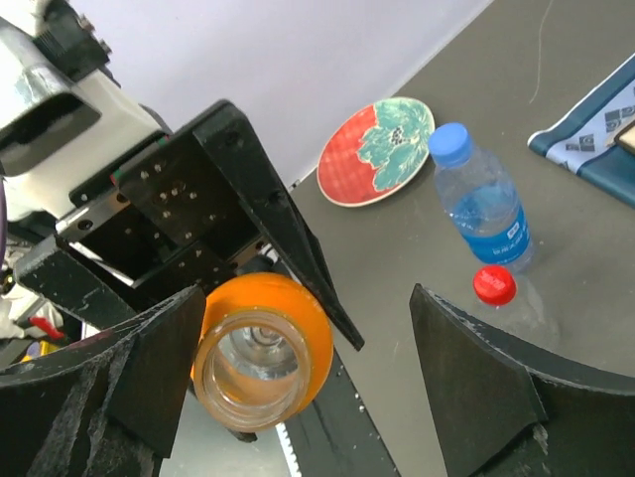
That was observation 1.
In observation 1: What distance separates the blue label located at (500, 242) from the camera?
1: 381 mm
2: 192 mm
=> 1
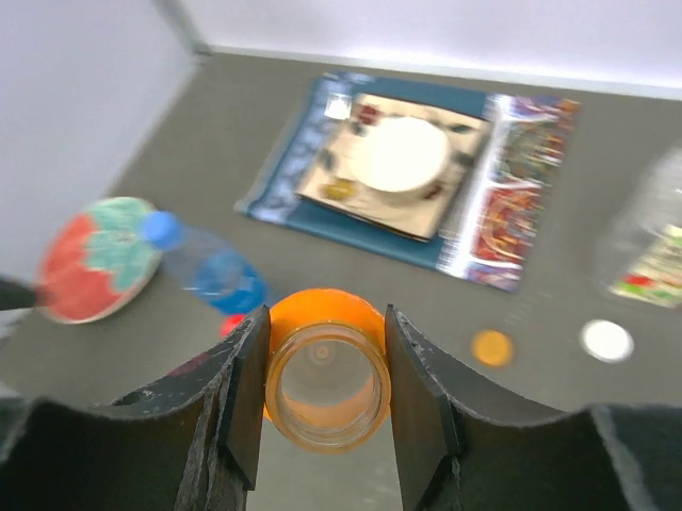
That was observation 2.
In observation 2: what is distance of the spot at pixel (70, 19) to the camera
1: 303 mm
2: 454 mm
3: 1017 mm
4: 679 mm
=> 4
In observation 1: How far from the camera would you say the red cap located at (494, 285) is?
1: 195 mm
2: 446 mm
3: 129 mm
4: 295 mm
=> 4
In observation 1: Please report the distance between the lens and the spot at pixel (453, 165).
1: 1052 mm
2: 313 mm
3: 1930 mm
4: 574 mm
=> 2
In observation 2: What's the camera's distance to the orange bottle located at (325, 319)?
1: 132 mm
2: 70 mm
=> 1
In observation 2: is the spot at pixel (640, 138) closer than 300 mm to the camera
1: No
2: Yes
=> 1
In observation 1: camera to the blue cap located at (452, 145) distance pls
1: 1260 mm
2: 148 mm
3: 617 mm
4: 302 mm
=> 4
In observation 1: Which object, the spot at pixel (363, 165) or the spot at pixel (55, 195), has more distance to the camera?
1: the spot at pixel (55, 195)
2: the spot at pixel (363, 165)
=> 2
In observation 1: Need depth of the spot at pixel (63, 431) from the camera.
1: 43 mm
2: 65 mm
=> 2
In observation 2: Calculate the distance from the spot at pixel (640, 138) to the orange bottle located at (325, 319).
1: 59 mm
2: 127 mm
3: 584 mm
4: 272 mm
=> 3
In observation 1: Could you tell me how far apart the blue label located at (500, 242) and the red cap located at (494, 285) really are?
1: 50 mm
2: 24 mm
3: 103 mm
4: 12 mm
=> 3
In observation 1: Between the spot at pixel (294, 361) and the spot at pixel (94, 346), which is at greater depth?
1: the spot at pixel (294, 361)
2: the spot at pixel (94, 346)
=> 1
